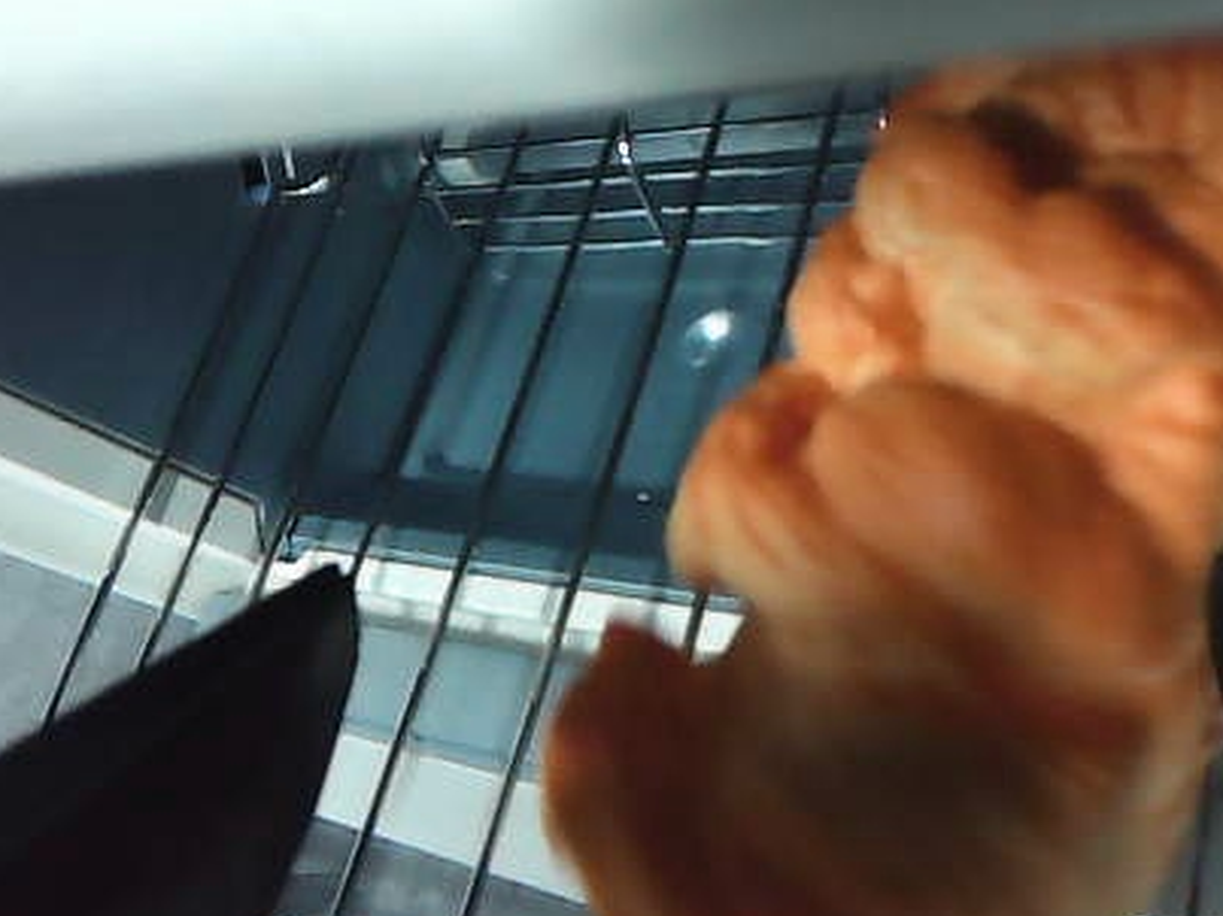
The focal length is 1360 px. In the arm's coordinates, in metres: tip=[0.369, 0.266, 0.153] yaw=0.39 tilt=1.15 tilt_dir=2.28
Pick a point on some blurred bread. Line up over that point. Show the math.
Blurred bread: at (1006, 523)
Spot straight below the gripper: (794, 603)
Error right in the image: about 0.019 m
Error up in the image: about 0.005 m
Image right, in the arm's axes = (cos(yaw), sin(yaw)) = (cos(0.39), sin(0.39)) = (0.925, 0.380)
Image up, in the arm's axes = (-sin(yaw), cos(yaw)) = (-0.380, 0.925)
Move = error right * image right + error up * image up = 0.019 * (0.925, 0.380) + 0.005 * (-0.380, 0.925) = (0.016, 0.012) m
Goal = tip + move = (0.369, 0.266) + (0.016, 0.012) = (0.385, 0.278) m
Length of the move = sqrt(0.016^2 + 0.012^2) = 0.02000 m
Lined up before the move (within 0.02 m)? 0.02000 >= 0.02, so no
